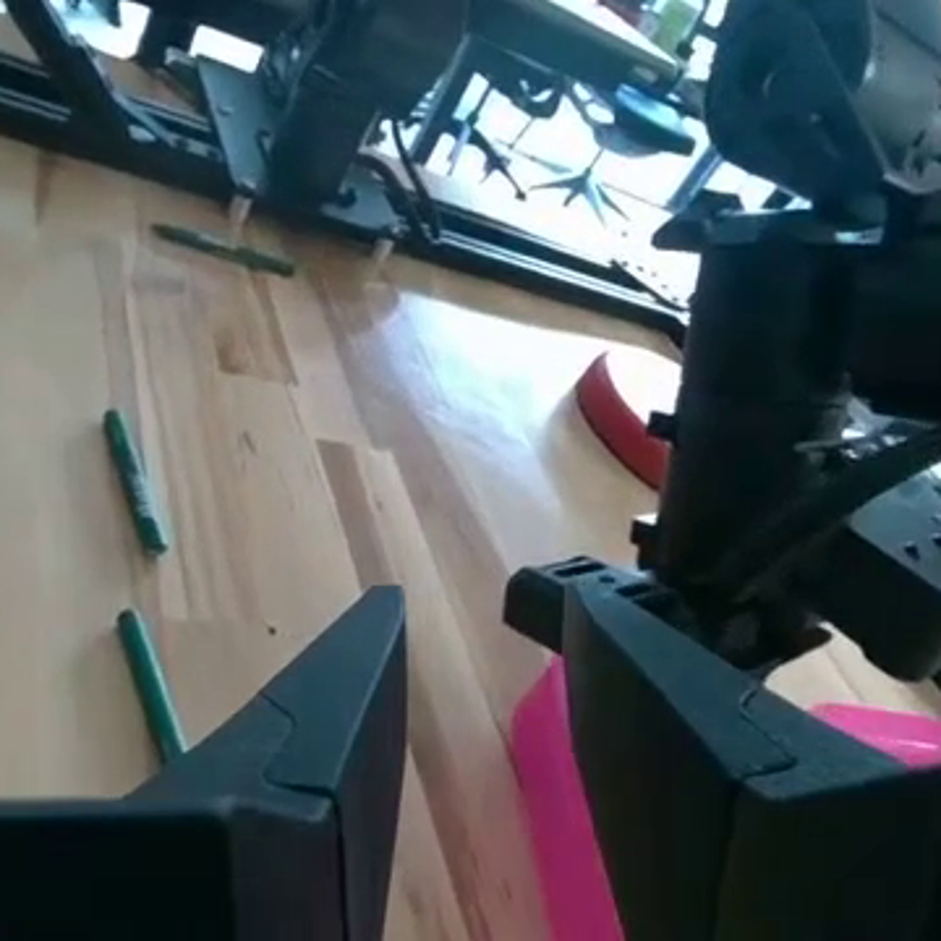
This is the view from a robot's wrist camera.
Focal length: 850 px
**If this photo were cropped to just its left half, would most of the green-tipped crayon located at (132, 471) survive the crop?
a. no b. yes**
b

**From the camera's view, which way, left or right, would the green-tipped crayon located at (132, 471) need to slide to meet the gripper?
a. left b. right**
b

